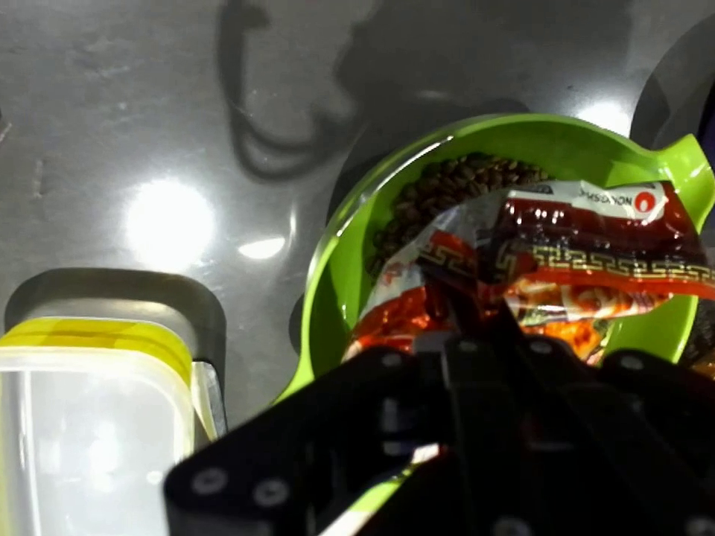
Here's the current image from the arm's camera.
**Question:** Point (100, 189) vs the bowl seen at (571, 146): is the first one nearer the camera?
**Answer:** no

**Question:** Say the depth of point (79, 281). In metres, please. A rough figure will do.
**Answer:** 0.30 m, roughly.

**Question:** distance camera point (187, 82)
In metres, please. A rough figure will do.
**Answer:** Approximately 0.28 m.

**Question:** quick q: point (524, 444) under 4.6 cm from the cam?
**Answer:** no

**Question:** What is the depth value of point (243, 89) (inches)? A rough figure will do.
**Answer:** About 11 in from the camera.

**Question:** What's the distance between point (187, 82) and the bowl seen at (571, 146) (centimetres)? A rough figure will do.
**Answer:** That's roughly 19 cm.

